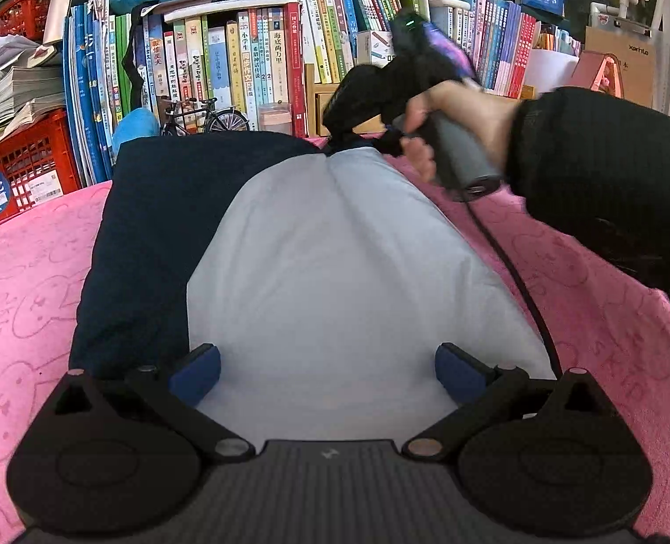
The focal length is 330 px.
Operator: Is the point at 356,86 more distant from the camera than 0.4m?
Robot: no
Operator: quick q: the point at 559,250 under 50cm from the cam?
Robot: yes
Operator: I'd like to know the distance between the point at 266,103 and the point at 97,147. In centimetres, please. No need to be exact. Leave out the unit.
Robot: 26
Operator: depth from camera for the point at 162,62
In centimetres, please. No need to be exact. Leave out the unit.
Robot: 35
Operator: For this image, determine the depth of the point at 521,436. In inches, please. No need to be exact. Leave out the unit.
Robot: 2
